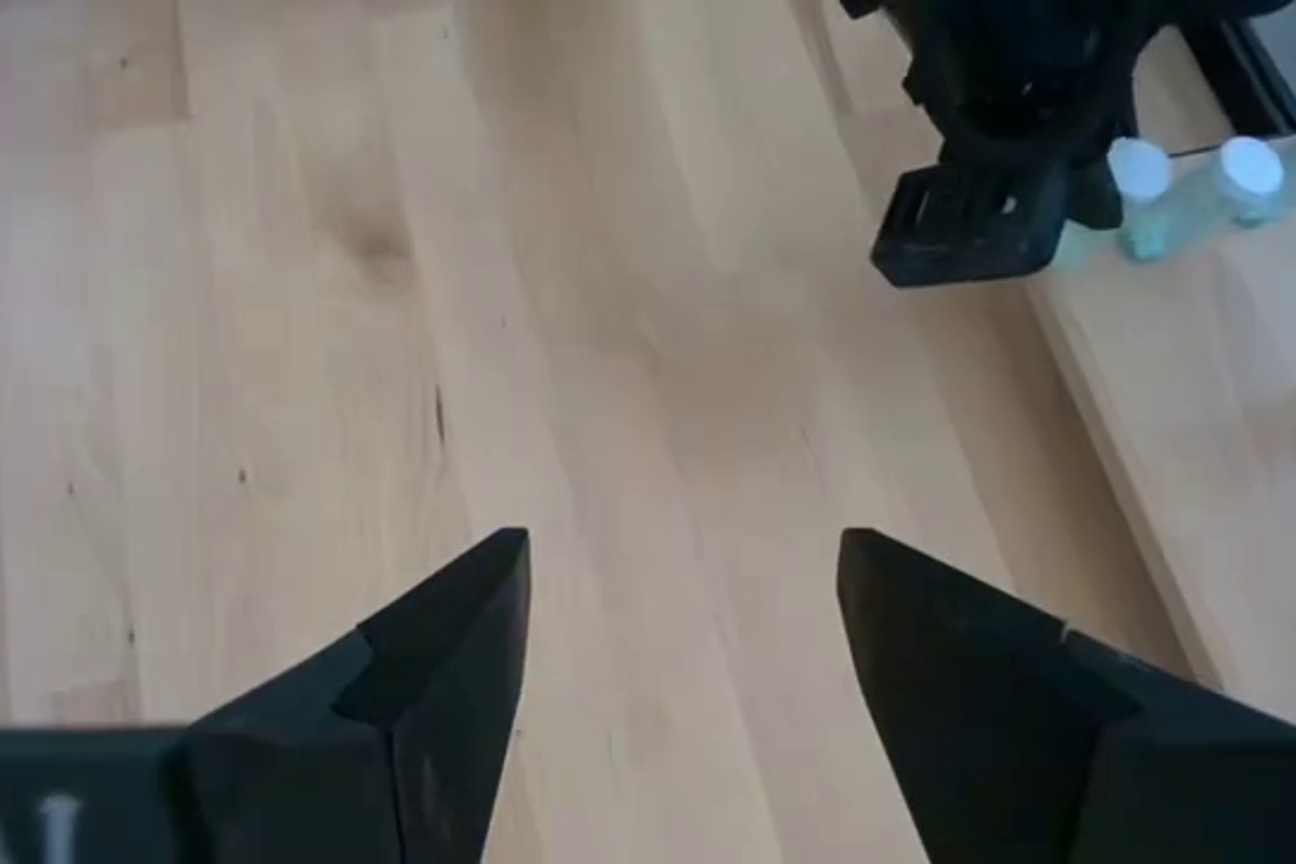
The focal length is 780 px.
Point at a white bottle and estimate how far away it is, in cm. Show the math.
Pixel: (1232, 188)
Endpoints: (1182, 178), (1221, 227)
Apparent span = sqrt((1221 - 1182)^2 + (227 - 178)^2) = 63 px
True span ≈ 2.7 cm
Distance from the camera = focal length * true span / apparent span = 780 * 2.7 / 63 = 33.4 cm
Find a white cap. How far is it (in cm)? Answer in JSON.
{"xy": [1136, 157], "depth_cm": 29.7}
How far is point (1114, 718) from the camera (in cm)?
5.8
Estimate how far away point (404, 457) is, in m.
0.349
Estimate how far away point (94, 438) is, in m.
0.340
